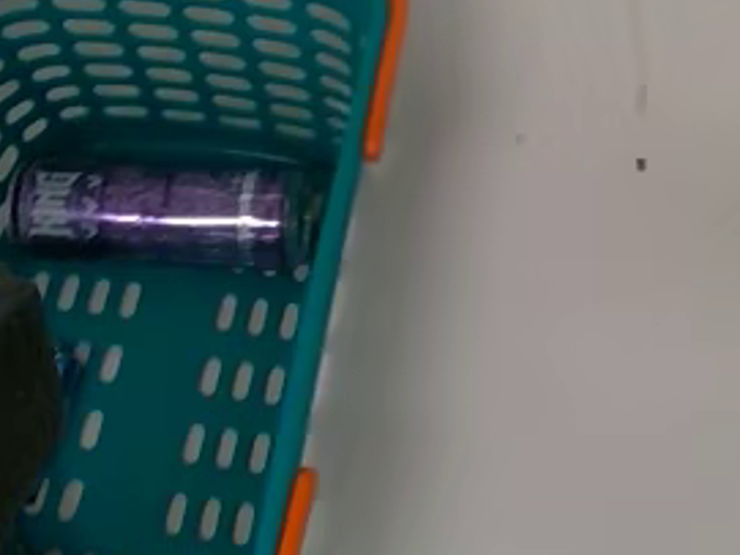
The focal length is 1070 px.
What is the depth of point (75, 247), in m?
0.576
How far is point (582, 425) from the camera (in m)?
0.438
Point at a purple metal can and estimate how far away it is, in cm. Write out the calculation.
Location: (247, 217)
Edge pixels: (163, 258), (166, 171)
Size in the image = √((166 - 163)² + (258 - 171)²) = 87 px
True size ≈ 4.7 cm
Distance from the camera = focal length × true size / size in the image = 1070 × 4.7 / 87 = 57.8 cm
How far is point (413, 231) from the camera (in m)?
0.474
